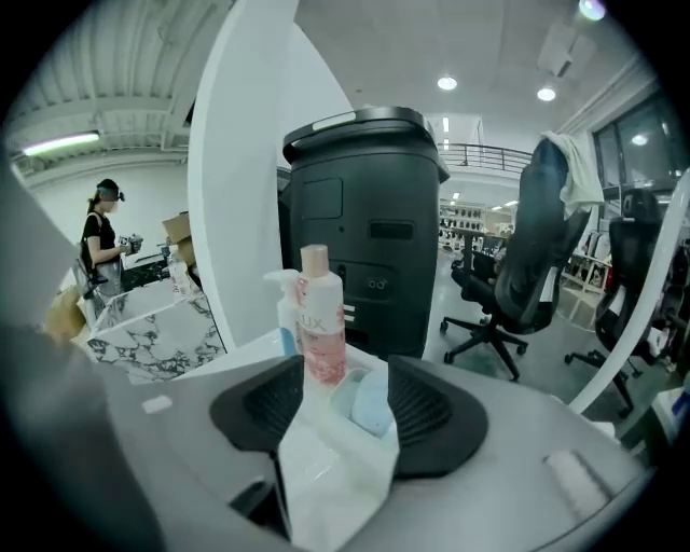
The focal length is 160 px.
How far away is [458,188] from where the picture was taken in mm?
4135

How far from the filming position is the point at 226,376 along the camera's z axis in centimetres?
6.2

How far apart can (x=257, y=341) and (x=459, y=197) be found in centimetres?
603.8

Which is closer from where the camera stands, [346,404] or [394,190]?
[346,404]

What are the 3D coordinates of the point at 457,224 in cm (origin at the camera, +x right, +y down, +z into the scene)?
(363.6, -163.3, 451.5)

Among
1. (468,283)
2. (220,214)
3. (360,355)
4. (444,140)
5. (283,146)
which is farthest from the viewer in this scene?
(444,140)

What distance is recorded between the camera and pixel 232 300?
0.413 metres

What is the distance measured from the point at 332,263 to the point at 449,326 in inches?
43.55

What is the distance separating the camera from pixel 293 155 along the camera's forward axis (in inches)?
19.05

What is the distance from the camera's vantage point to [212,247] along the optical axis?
345 mm

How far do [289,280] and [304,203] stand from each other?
1.237 feet

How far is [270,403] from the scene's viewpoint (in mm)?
69

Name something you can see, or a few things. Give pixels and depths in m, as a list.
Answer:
- pink bottle (320, 322): 0.188 m
- pale dish (343, 394): 0.206 m
- blue soap (371, 403): 0.190 m
- pump bottle (284, 314): 0.242 m

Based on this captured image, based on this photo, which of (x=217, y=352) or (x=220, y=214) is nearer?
(x=220, y=214)

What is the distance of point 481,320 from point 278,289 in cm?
148.9

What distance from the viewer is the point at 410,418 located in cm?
7.5

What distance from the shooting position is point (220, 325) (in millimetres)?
461

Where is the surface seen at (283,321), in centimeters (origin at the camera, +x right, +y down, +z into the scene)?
(-9.8, 7.3, 24.3)
